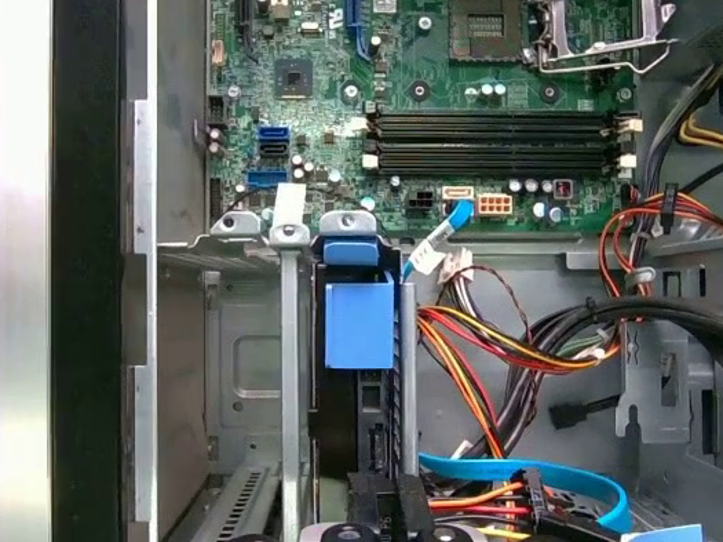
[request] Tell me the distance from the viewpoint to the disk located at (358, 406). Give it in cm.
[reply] 17 centimeters
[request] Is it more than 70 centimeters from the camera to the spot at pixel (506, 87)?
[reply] no
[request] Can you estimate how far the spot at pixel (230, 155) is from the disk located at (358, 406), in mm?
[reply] 190 millimeters
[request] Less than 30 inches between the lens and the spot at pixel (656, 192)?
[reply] yes
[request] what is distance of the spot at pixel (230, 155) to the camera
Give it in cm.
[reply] 31 centimeters
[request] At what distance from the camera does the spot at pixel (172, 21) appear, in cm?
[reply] 26 centimeters
